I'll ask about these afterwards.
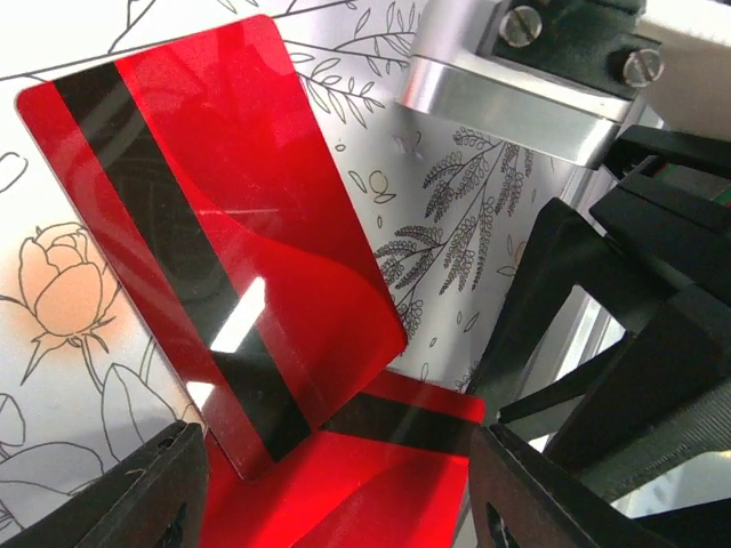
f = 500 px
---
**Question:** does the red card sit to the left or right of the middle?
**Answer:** left

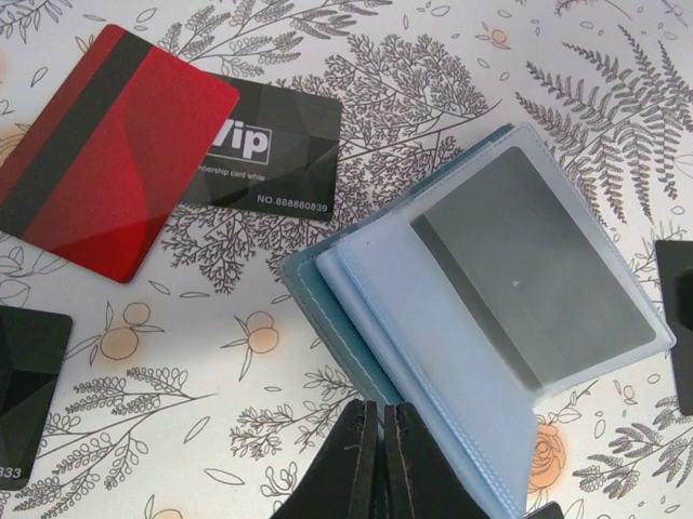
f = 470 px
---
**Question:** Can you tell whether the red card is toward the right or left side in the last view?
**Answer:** left

